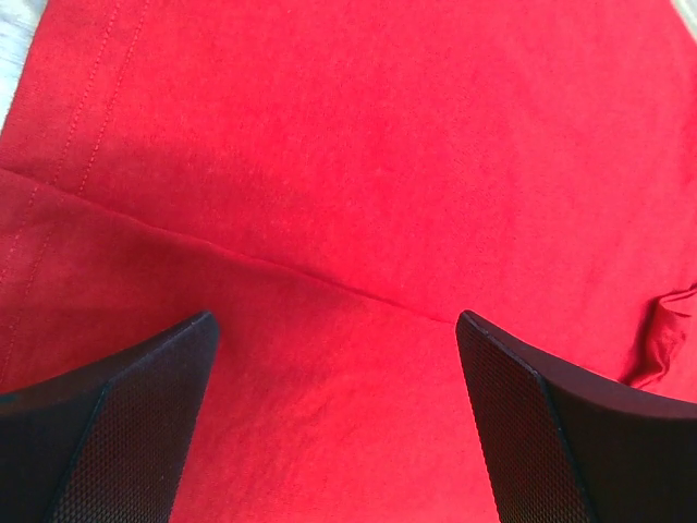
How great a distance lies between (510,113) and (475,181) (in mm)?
39

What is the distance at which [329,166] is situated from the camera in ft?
0.544

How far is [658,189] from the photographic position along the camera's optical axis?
29.6 centimetres

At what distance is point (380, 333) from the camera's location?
19.3 cm

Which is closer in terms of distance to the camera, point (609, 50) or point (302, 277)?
point (302, 277)

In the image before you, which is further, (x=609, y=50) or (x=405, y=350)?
(x=609, y=50)

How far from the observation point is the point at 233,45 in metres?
0.140

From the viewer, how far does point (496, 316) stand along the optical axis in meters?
0.232

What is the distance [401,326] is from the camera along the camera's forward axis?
0.198 m

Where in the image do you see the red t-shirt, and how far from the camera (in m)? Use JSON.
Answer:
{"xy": [381, 163], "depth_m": 0.178}

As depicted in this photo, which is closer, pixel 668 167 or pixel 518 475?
pixel 518 475

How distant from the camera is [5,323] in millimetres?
122

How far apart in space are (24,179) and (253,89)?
0.243 feet

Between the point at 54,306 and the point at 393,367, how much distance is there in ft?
0.446

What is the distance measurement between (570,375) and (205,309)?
112mm

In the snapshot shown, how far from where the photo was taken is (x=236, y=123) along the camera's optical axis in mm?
145

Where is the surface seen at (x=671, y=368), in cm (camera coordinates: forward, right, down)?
(36.0, 27.3, 8.7)

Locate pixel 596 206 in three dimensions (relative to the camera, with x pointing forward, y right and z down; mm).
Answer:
(262, 151, -37)
